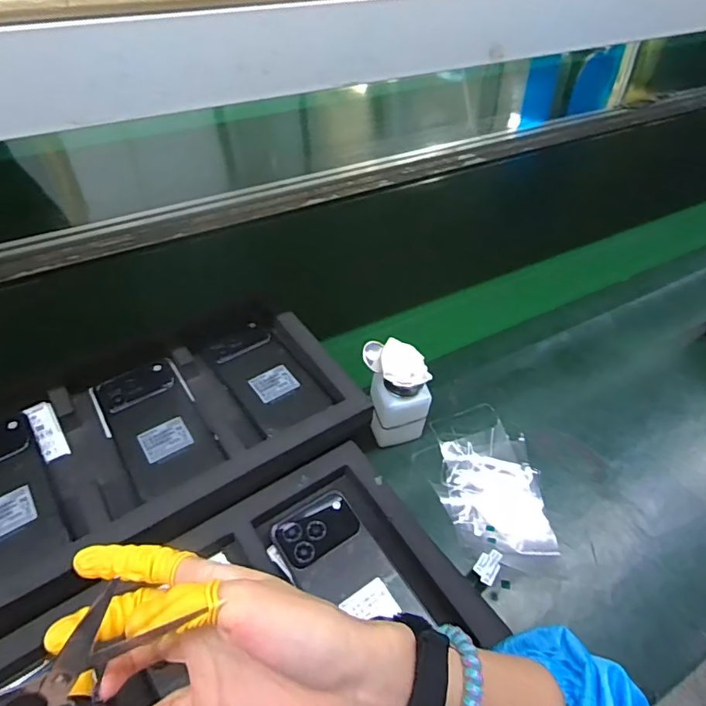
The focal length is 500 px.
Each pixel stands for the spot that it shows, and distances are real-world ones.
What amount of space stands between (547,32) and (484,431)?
1.223 ft

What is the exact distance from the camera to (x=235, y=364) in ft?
1.697

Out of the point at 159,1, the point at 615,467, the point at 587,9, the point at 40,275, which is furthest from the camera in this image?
the point at 40,275

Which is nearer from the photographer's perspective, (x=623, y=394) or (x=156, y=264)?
(x=623, y=394)

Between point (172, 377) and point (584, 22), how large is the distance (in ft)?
1.608

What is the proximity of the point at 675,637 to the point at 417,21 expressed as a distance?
1.825 feet

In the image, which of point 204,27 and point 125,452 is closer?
point 204,27

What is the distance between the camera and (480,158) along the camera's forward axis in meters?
1.050

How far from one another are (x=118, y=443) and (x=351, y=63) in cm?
36.6

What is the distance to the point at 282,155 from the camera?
182.6cm

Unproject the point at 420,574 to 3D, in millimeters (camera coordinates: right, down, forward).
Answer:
(56, 184, 410)

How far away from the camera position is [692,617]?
0.461m

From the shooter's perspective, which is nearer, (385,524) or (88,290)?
(385,524)

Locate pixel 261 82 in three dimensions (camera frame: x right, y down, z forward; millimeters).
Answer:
(-56, -164, 300)

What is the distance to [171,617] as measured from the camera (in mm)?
215

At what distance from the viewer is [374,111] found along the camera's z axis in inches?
97.50

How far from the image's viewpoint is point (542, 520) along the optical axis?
49.4 cm

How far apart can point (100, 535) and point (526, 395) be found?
1.512 feet

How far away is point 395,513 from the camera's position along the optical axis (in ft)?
1.458

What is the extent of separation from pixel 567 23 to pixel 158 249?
24.90 inches

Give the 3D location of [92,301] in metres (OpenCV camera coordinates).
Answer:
(-0.397, -0.079, 0.755)

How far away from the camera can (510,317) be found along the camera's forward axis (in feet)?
2.255

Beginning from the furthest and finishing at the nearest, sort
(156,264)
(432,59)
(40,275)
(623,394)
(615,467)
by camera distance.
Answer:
1. (156,264)
2. (40,275)
3. (623,394)
4. (615,467)
5. (432,59)
